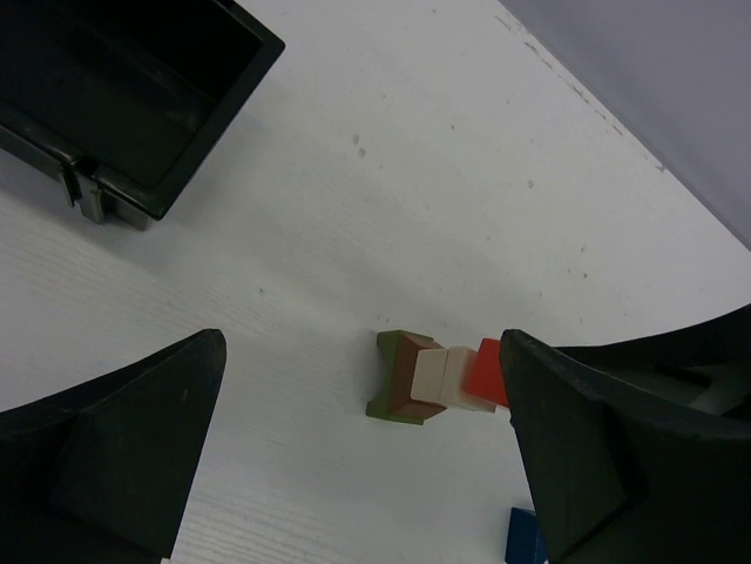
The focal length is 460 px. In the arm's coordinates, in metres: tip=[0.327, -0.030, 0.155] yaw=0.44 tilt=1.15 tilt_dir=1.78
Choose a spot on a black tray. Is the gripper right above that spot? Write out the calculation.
Black tray: pixel (121, 91)
Going straight down, the gripper lands at: (246, 379)
Offset right in the image: about -0.090 m
Offset up in the image: about 0.164 m
Image right, in the arm's axes = (cos(yaw), sin(yaw)) = (cos(0.44), sin(0.44)) = (0.905, 0.426)
Image up, in the arm's axes = (-sin(yaw), cos(yaw)) = (-0.426, 0.905)
Move = offset right * image right + offset up * image up = -0.090 * (0.905, 0.426) + 0.164 * (-0.426, 0.905) = (-0.151, 0.110) m
Goal = tip + move = (0.327, -0.030) + (-0.151, 0.110) = (0.176, 0.080) m
Length of the move = sqrt((-0.151)^2 + 0.110^2) = 0.187 m
Lined up (within 0.02 m)? 0.187 >= 0.02, so no
